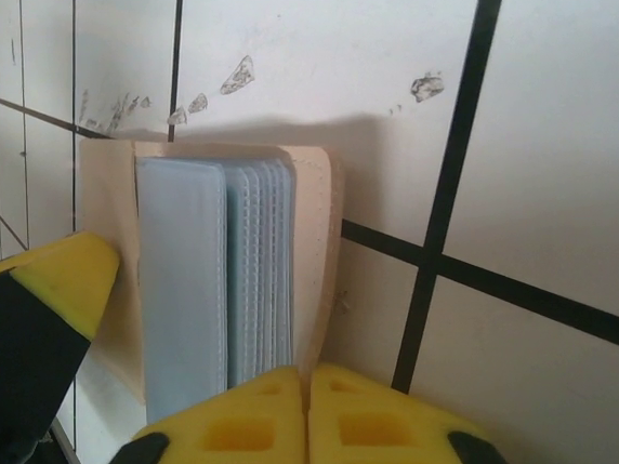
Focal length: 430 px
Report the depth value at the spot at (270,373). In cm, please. 8.5 centimetres
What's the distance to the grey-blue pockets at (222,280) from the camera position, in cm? 9.9 centimetres
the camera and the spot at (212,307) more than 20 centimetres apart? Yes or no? No
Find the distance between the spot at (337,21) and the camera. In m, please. 0.089 metres
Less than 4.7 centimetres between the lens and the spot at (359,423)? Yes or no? No
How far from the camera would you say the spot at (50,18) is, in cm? 21.9 centimetres
